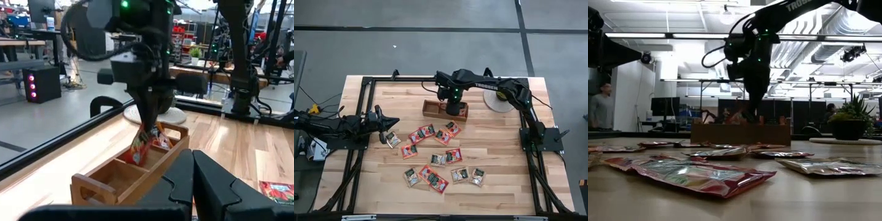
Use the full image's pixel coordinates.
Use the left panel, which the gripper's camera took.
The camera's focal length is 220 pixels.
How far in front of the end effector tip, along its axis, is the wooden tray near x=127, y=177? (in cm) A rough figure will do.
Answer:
21 cm
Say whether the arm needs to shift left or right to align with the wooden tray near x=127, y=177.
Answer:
left
